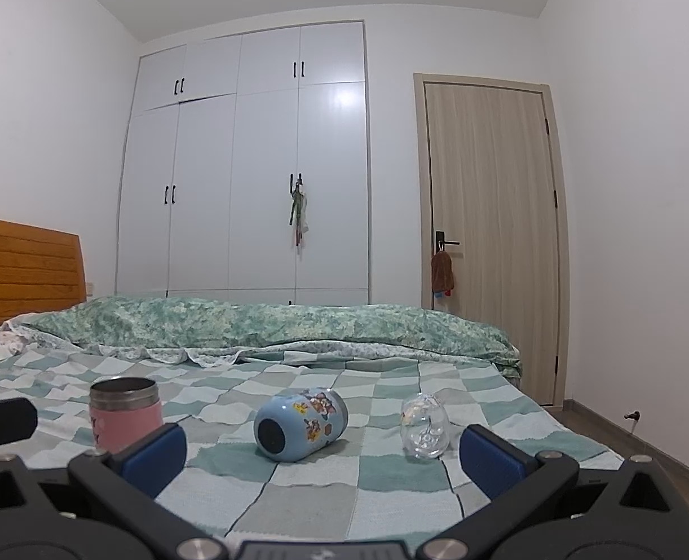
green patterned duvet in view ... true
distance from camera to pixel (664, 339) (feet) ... 4.4
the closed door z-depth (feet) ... 7.7
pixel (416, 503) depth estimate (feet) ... 1.1
